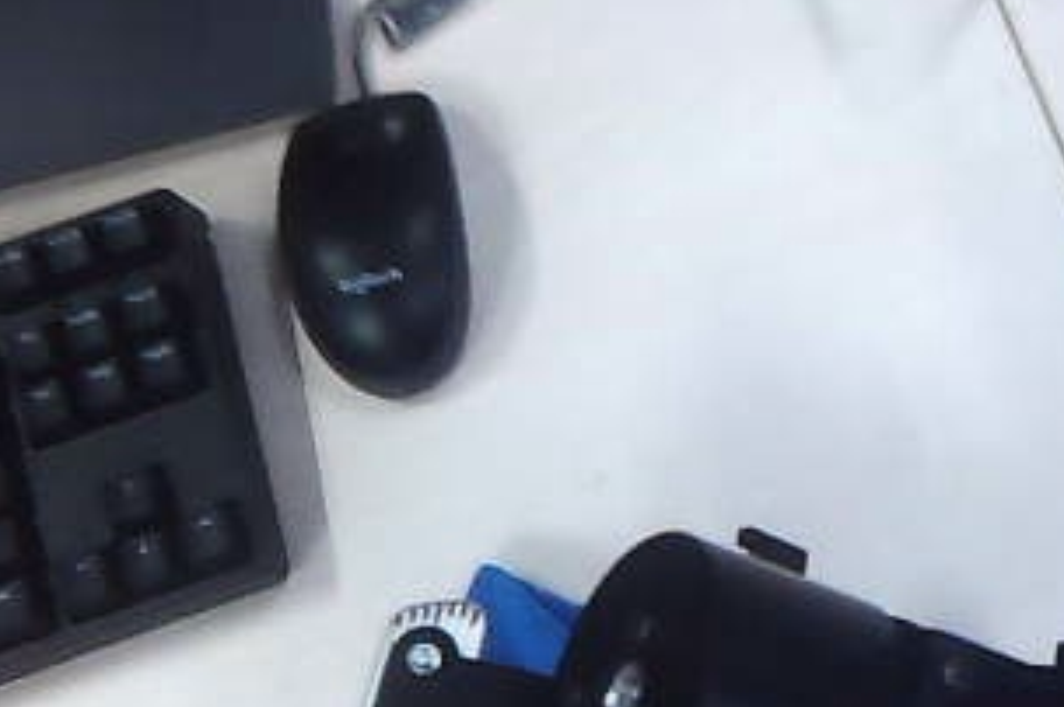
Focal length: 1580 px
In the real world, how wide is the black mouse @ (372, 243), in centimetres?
~6.0 cm

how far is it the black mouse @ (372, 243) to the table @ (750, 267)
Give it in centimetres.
~12.5 cm

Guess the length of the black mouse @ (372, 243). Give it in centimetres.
~10.4 cm

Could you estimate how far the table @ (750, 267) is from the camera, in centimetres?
~52.8 cm

